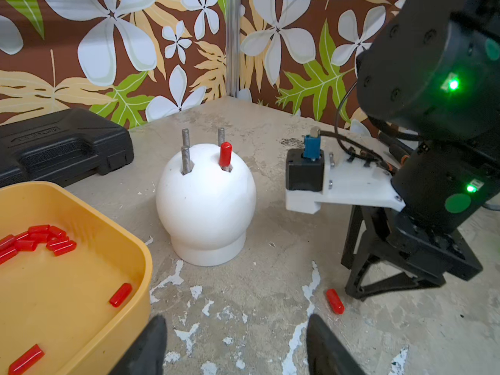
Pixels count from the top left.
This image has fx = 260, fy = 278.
Along the tool's pointing axis, how far past the tip is the orange tray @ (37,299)?
(a) 0.084 meters
(b) 0.120 meters
(b) 0.120 meters

The orange tray on the left side of the tool?
(a) No
(b) Yes
(b) Yes

